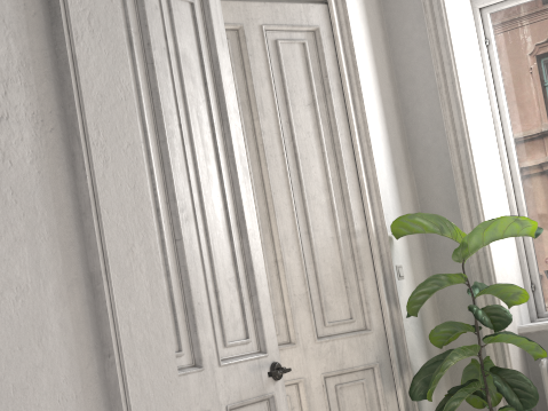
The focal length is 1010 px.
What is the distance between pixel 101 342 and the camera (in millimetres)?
3355

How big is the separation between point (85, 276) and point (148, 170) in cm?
64

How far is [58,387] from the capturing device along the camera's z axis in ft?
10.3

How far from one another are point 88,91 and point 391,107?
2.72m

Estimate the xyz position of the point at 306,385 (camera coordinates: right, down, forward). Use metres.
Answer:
(0.15, 0.87, 4.95)

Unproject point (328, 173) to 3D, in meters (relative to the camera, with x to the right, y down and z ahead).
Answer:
(0.28, -0.16, 5.30)

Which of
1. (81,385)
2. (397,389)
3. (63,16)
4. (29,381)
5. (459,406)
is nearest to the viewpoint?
(29,381)

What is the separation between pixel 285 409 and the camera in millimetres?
4335

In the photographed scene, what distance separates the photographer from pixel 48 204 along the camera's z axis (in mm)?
3272

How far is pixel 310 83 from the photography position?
5358 mm

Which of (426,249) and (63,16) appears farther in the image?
(426,249)

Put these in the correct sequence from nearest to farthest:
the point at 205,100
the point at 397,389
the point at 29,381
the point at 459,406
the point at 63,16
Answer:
the point at 29,381, the point at 63,16, the point at 205,100, the point at 397,389, the point at 459,406

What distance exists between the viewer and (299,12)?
17.6 feet

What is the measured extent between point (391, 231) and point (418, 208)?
22.5 inches

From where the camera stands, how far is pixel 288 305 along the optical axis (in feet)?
16.4

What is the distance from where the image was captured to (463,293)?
586 centimetres

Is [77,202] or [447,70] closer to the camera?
[77,202]

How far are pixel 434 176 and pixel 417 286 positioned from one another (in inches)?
35.5

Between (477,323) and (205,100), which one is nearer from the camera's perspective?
(205,100)

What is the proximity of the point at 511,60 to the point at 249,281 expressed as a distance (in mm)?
2723

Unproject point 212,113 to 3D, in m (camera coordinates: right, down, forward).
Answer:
(-0.26, -0.39, 4.33)

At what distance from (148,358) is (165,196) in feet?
2.24

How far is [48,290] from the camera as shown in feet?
10.5
